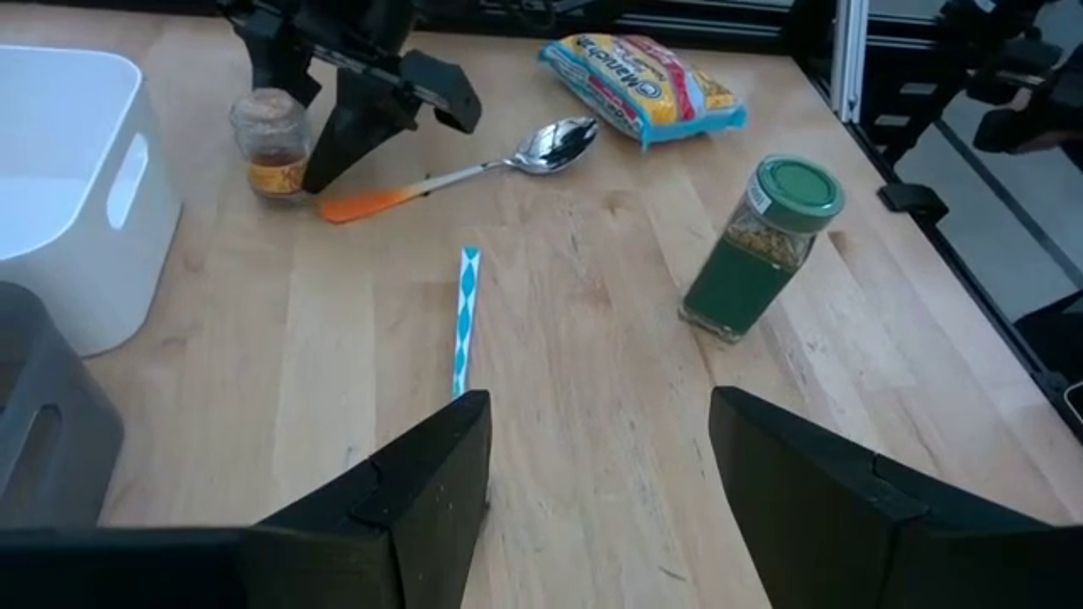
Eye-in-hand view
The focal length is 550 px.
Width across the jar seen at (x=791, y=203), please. 0.041 m
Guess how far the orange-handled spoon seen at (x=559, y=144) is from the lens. 0.392 m
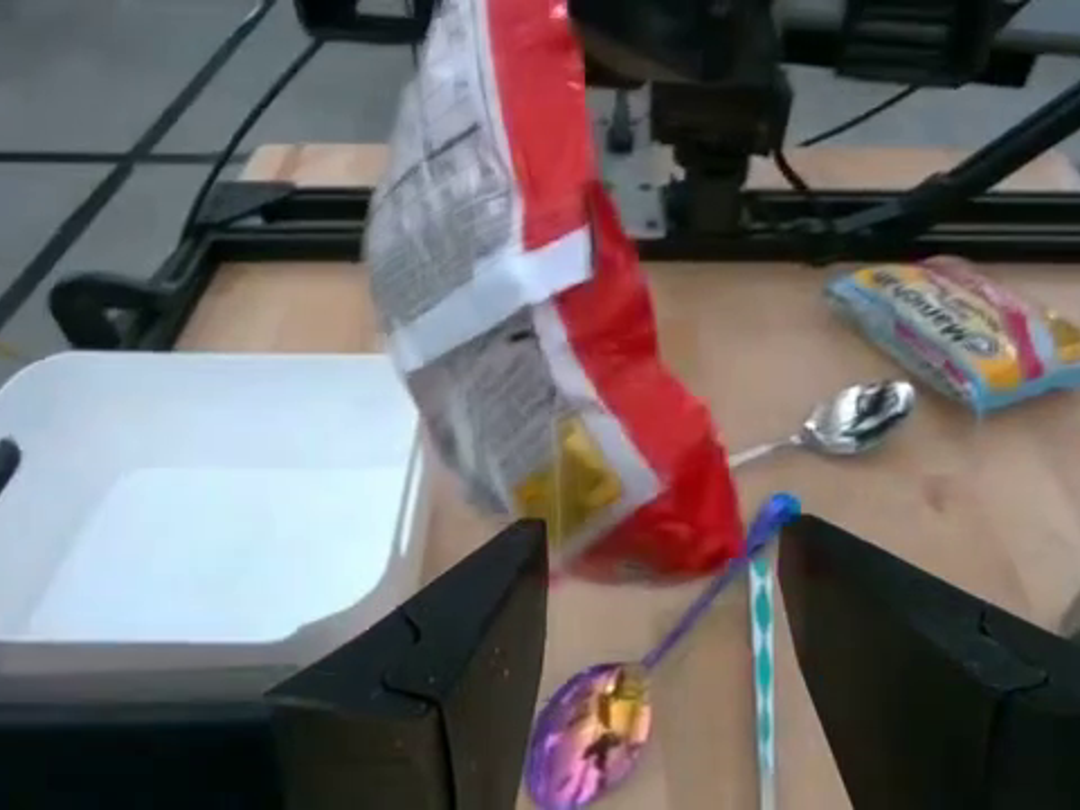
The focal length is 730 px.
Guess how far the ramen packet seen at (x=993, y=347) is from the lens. 0.417 m
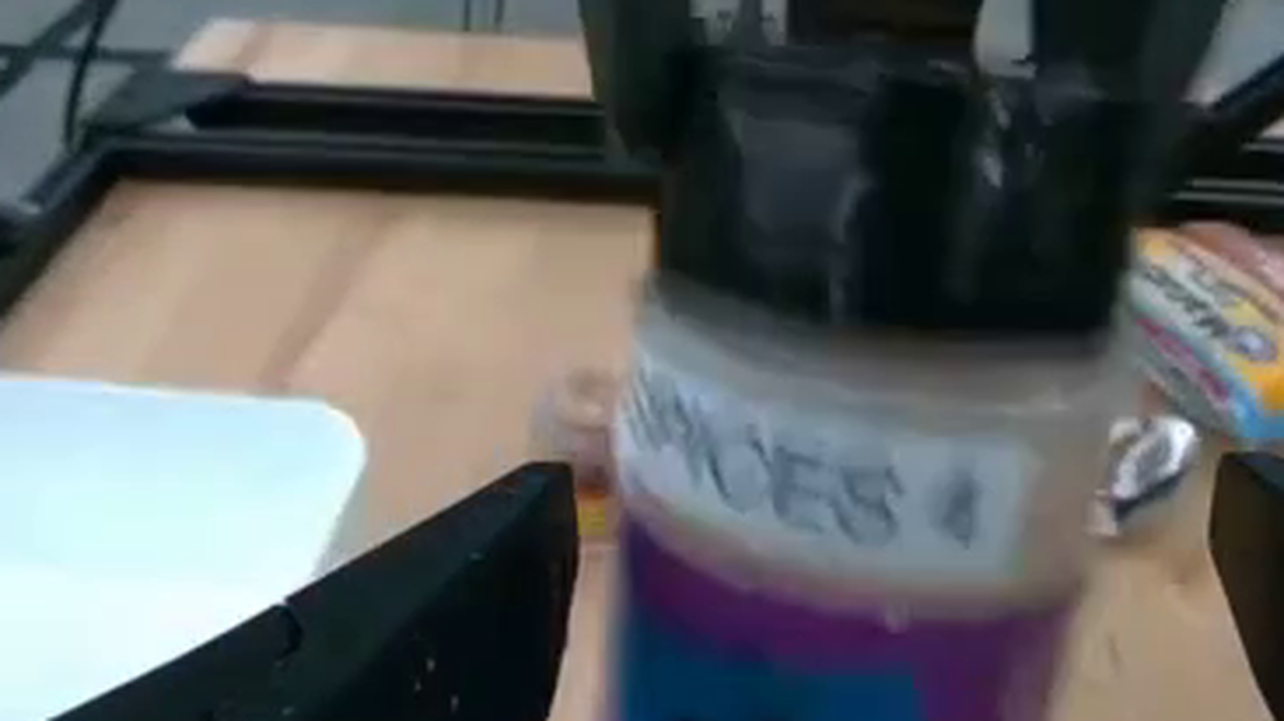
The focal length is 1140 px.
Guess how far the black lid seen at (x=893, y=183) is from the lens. 0.086 m
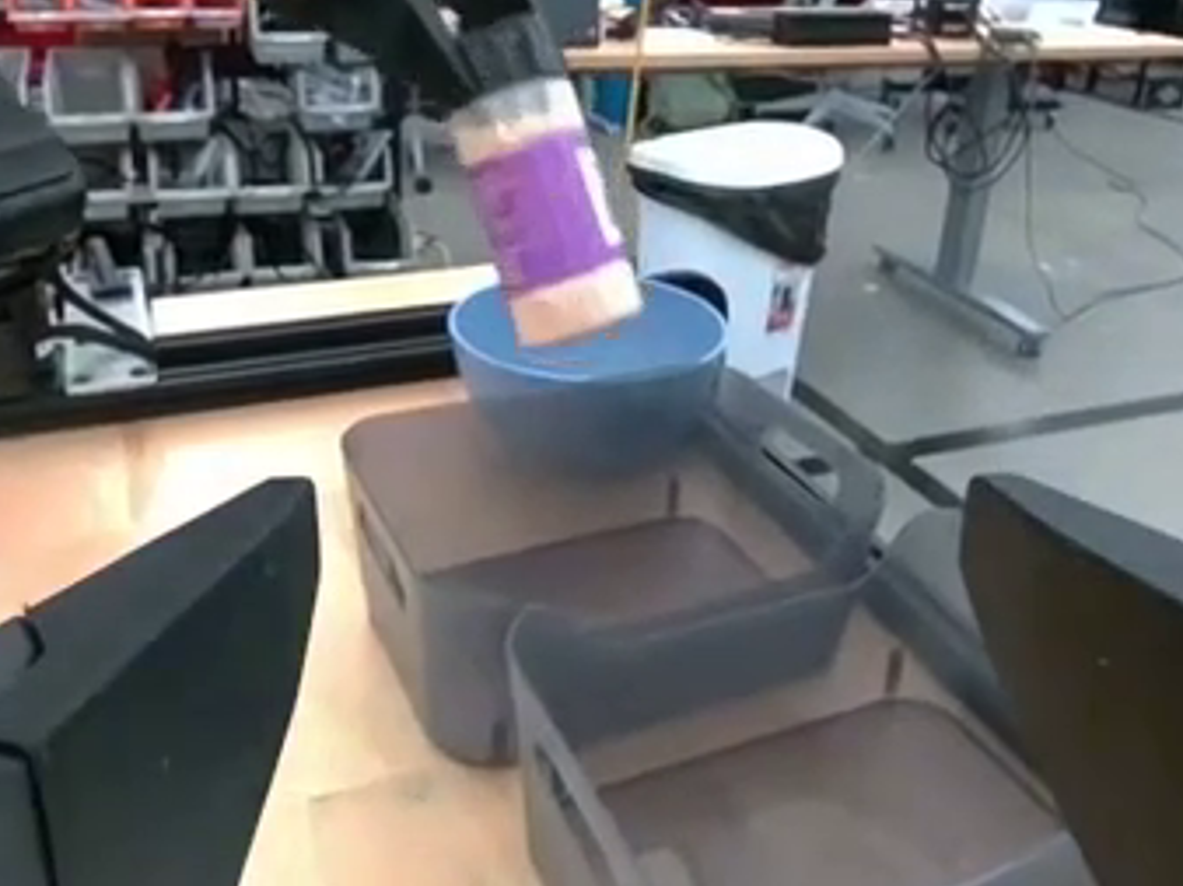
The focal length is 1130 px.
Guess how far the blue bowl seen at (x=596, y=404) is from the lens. 0.539 m
